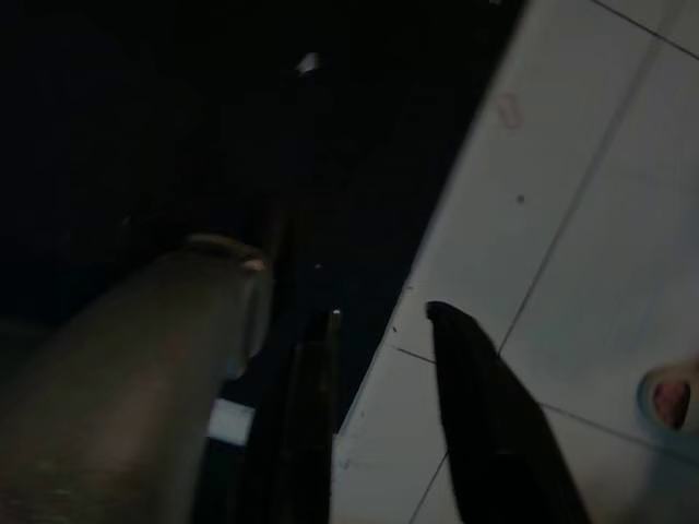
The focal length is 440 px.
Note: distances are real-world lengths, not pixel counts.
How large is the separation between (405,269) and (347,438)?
0.937ft

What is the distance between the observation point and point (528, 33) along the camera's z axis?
599 millimetres

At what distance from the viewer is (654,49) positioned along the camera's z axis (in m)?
0.619

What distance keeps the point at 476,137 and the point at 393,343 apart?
316 mm

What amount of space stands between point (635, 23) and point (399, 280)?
19.02 inches

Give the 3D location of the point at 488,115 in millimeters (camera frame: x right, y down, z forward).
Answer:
(190, -193, 602)

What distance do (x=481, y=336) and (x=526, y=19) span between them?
0.643m

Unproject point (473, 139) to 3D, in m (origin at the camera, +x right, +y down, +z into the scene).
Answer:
(0.170, -0.161, 0.605)

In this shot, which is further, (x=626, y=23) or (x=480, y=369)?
(x=626, y=23)

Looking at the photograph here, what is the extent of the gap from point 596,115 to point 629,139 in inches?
2.38

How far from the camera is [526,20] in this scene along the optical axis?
1.950ft

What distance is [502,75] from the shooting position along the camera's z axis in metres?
0.597

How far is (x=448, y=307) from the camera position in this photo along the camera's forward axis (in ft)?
0.324

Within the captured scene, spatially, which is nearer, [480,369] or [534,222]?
[480,369]

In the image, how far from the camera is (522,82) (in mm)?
606

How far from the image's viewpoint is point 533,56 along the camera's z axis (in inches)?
23.84

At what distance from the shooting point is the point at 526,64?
0.605m

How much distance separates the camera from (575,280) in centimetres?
64.9

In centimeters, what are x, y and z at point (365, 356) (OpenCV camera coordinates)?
(2.3, 14.8, 65.6)

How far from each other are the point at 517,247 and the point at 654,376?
31.4 cm
